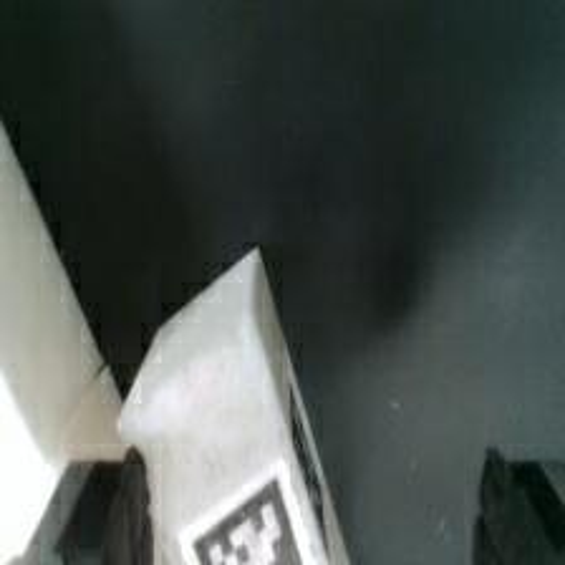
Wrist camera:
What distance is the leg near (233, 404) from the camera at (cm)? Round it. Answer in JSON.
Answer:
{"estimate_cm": 8}
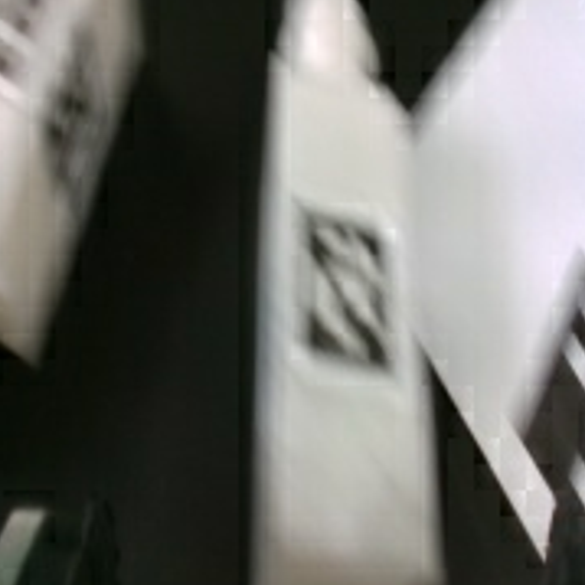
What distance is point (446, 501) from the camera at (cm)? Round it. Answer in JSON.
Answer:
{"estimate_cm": 14}
